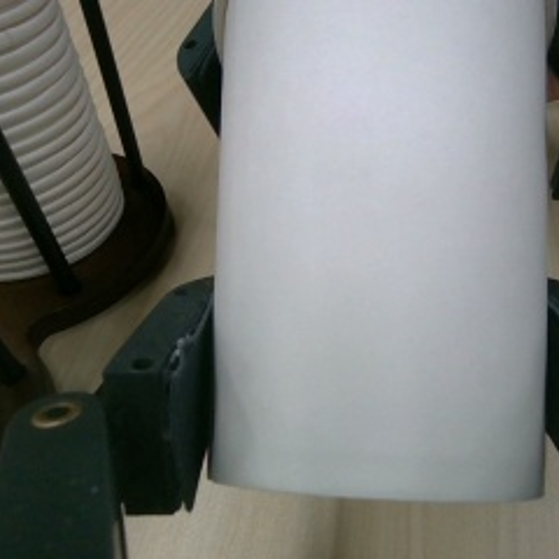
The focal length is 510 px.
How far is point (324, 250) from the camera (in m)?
0.069
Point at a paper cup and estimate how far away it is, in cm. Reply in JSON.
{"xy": [378, 234], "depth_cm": 6.8}
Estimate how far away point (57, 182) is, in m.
0.175
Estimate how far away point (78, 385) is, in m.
0.176
